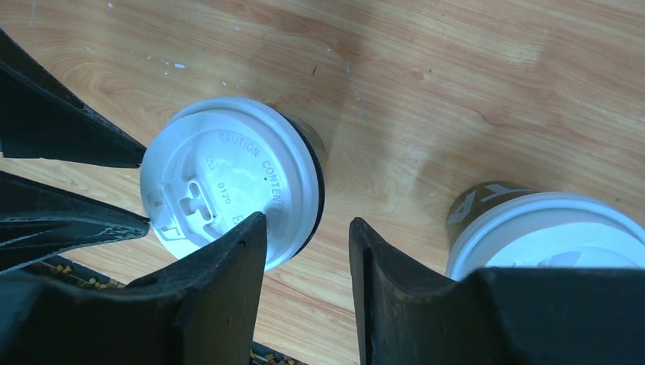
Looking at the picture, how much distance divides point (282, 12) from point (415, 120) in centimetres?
12.0

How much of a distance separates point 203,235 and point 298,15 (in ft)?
0.54

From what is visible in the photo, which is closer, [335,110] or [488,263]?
[488,263]

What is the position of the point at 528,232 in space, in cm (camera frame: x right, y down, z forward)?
(8.4, 2.0, 13.6)

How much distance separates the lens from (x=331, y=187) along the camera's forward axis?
256 mm

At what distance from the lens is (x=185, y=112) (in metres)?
0.15

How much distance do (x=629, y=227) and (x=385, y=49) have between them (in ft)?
0.54

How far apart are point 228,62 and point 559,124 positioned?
0.23 m

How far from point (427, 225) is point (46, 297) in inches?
9.54

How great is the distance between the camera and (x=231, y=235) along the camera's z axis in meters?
0.11

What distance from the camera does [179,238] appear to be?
0.16 metres

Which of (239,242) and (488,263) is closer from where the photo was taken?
(239,242)

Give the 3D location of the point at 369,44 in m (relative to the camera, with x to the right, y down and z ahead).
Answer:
(0.032, -0.095, 0.227)

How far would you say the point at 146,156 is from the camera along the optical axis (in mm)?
156

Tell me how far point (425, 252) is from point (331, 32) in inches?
6.89

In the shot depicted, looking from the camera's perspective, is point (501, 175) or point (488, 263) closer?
point (488, 263)

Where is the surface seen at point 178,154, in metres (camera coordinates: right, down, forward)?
(-0.066, -0.013, 0.151)

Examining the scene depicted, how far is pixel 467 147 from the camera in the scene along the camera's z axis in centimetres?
23.2

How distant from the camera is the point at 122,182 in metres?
0.29

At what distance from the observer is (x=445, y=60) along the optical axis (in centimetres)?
22.1

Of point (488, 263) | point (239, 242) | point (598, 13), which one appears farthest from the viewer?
point (598, 13)

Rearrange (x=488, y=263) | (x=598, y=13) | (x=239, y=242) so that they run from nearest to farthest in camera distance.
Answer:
(x=239, y=242) → (x=488, y=263) → (x=598, y=13)

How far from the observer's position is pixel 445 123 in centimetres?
23.1
